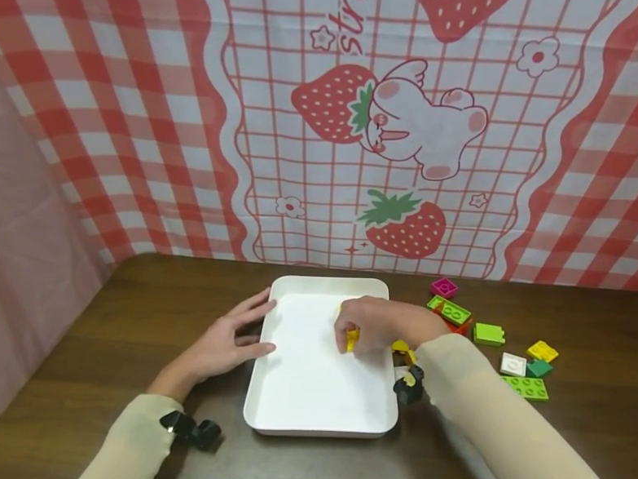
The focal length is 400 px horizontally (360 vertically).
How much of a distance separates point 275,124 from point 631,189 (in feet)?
1.69

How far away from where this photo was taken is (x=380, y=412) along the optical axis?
0.49 m

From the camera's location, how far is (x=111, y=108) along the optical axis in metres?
0.56

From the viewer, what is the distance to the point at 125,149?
60.9 centimetres

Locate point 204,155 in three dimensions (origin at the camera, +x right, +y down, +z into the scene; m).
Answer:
(-0.161, -0.131, 0.584)

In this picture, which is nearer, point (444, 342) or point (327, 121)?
point (444, 342)

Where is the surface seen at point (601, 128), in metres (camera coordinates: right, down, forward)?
(0.363, -0.157, 0.491)

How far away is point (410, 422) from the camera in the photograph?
1.603 ft

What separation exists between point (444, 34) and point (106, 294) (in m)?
0.64

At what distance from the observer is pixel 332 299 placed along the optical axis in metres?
0.65

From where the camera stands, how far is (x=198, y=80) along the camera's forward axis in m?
0.51

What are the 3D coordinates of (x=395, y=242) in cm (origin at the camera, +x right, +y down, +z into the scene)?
(13.0, 0.5, 66.2)

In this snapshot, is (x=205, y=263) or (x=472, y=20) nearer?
(x=472, y=20)

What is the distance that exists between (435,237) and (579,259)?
0.810ft

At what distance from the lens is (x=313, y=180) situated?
0.59 m

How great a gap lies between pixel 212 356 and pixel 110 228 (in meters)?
0.36

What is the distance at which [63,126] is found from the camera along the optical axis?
57.9 cm

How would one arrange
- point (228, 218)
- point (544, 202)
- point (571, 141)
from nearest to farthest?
point (571, 141) → point (544, 202) → point (228, 218)

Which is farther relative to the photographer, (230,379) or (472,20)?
(230,379)

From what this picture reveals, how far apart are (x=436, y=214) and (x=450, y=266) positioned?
129mm

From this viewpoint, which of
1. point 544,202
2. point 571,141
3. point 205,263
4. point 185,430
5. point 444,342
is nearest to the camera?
point 444,342

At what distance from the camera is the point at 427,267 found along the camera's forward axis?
695mm

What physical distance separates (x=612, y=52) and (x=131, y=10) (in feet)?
1.75
